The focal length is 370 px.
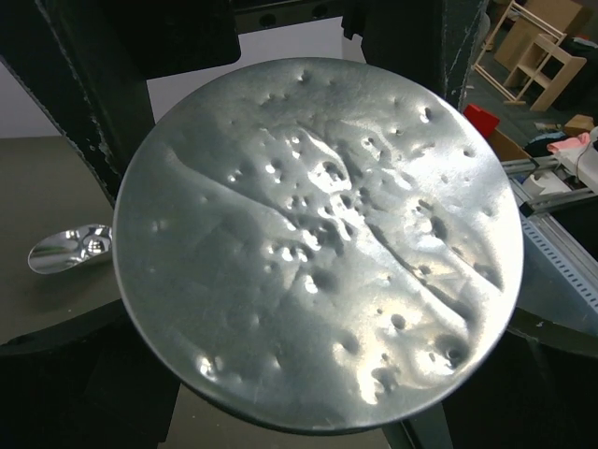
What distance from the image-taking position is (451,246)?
6.9 centimetres

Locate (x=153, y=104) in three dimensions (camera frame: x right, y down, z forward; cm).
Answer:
(-28.8, -23.1, 69.6)

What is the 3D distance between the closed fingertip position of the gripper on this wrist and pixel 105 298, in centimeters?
42.3

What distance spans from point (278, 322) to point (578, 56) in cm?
439.3

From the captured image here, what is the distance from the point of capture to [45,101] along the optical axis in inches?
3.13

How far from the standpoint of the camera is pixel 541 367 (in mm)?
68

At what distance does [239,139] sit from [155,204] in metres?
0.022

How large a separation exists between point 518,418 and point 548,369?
18mm

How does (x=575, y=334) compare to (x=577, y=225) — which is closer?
(x=575, y=334)

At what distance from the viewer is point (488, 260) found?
6.9cm

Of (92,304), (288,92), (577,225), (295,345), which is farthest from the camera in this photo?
(577,225)

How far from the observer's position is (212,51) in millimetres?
131

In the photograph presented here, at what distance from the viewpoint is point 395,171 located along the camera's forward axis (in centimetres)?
7.7

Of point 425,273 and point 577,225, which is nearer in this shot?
point 425,273

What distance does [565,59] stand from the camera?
10.499 feet

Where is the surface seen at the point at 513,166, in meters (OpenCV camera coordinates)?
(0.528, -0.148, 0.911)

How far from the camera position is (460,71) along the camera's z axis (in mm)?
95

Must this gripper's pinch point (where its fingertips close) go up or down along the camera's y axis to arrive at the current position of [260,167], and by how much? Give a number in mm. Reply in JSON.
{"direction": "up", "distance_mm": 31}

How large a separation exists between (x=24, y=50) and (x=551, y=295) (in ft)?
2.694

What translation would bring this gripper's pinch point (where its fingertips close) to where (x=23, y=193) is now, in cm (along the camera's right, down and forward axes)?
(-42.1, -6.7, 39.3)

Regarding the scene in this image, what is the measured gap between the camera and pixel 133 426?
9.4 centimetres

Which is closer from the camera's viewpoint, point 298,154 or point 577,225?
point 298,154

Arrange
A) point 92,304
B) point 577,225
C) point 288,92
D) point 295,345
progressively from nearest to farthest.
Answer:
1. point 295,345
2. point 288,92
3. point 92,304
4. point 577,225

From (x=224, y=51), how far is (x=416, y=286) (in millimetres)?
112

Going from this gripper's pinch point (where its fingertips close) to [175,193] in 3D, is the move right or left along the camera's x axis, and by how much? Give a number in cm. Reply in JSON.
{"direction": "left", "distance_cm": 2.6}

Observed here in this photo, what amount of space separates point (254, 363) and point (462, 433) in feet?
0.262

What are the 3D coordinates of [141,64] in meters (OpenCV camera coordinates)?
(-0.056, -0.055, 0.125)
